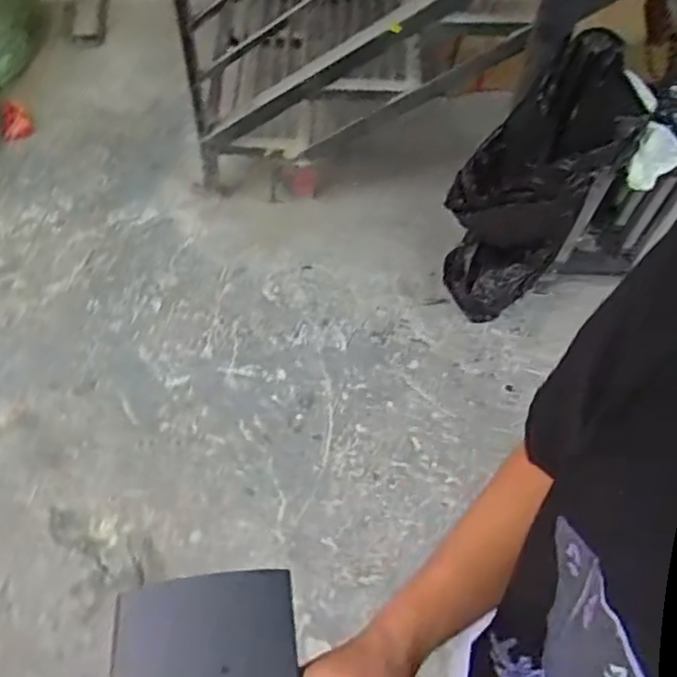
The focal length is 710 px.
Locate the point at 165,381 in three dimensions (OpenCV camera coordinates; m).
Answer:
(-0.423, 0.104, 1.720)

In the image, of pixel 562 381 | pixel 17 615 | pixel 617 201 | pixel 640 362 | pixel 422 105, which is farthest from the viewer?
pixel 422 105

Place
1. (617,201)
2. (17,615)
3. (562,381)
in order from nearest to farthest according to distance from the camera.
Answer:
1. (562,381)
2. (17,615)
3. (617,201)

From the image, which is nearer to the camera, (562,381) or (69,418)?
(562,381)

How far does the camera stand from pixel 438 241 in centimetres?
180.3

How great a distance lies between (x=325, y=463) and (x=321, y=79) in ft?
2.967

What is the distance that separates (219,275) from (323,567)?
2.716ft

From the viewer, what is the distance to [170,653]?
1.369 feet

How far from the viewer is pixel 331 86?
5.579 ft

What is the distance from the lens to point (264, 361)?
1.778 metres

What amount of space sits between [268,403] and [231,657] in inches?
51.10

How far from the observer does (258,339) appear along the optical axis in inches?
71.05

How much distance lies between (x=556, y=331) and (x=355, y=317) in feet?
1.676

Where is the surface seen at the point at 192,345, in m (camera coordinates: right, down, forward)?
(-0.385, 0.018, 1.862)

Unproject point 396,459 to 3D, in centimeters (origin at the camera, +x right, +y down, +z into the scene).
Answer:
(13.7, 28.3, 165.3)

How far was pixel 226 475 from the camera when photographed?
1648mm

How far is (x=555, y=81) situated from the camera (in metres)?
1.425

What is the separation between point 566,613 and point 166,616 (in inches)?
9.43

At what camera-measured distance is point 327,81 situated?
1679 millimetres

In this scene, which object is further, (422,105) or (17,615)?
(422,105)

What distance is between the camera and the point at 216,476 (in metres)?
1.650

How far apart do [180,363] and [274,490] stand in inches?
15.57
